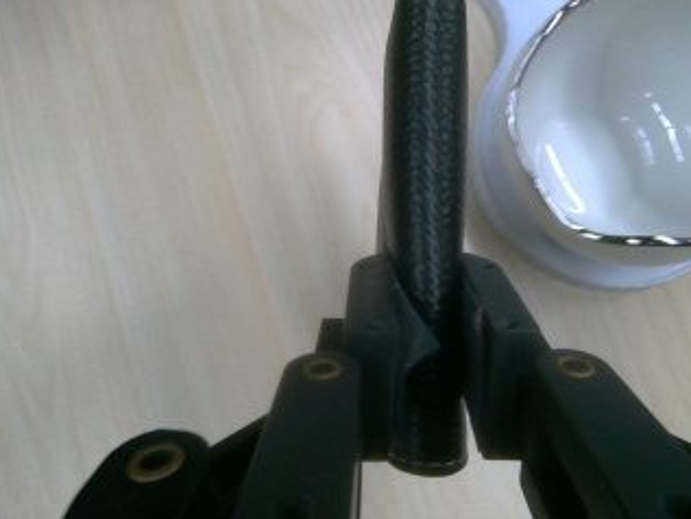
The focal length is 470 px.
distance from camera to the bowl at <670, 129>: 22.3 cm
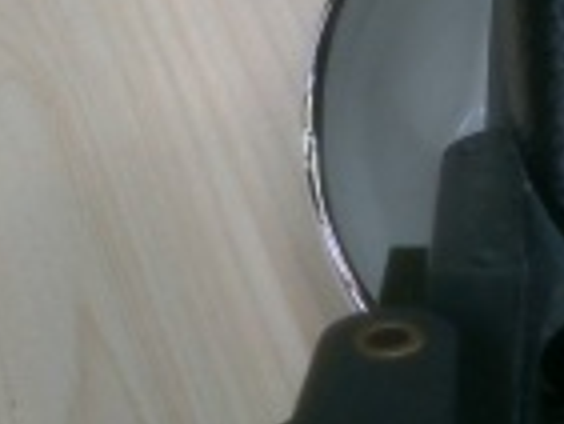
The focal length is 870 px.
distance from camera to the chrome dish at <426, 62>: 17.8 cm
